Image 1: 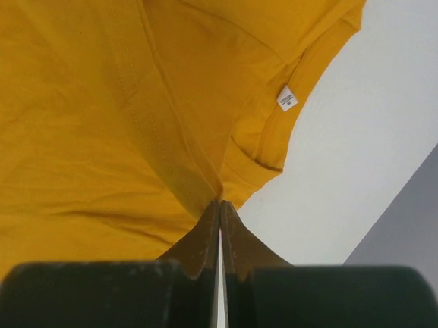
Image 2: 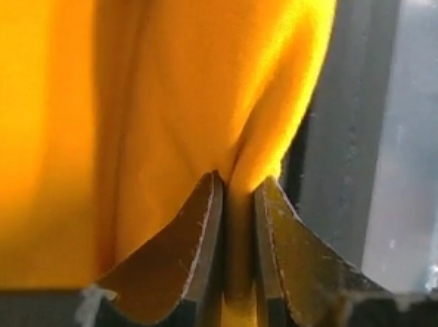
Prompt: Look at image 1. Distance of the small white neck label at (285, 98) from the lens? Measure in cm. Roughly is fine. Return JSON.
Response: {"answer_cm": 24}

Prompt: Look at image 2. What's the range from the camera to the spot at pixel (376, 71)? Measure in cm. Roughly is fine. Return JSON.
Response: {"answer_cm": 38}

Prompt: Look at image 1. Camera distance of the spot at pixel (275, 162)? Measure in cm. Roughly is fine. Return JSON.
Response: {"answer_cm": 27}

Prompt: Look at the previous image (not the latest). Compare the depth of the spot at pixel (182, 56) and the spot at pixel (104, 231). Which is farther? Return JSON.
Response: {"answer": "spot at pixel (104, 231)"}

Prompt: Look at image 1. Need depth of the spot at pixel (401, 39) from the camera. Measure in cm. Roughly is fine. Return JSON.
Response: {"answer_cm": 26}

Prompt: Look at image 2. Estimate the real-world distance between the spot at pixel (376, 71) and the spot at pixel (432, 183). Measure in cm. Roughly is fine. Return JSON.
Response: {"answer_cm": 33}

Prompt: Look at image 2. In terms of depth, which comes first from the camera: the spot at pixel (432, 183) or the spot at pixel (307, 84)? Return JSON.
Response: {"answer": "spot at pixel (307, 84)"}

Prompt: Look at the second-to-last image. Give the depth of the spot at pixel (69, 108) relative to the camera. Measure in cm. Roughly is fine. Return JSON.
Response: {"answer_cm": 23}

